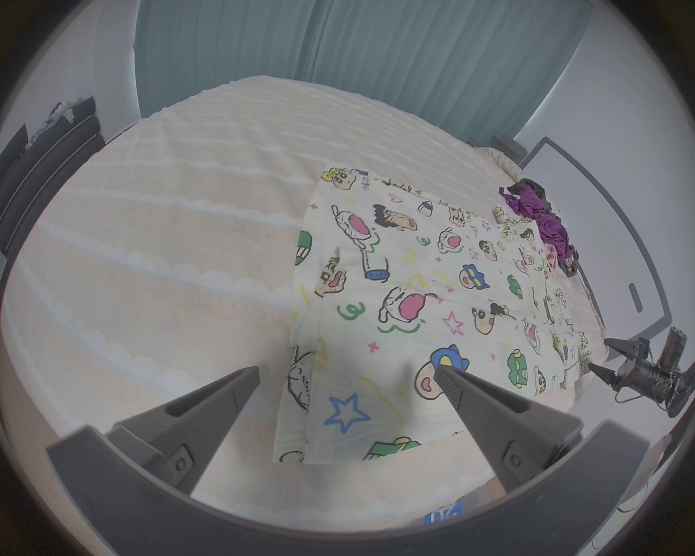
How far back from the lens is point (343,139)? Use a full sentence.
From the lens, point (343,139) is about 32.8 cm away.
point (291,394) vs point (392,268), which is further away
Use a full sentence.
Of point (291,394) and point (392,268), the one sitting further away is point (392,268).
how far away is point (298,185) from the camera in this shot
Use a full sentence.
Judging by eye, point (298,185) is 21.0 cm from the camera.
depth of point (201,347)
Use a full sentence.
Judging by eye, point (201,347) is 10.2 cm from the camera.
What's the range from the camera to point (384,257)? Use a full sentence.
The estimated depth of point (384,257) from the camera is 17.9 cm.
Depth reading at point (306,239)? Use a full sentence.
Measured from the camera, point (306,239) is 16.6 cm away.
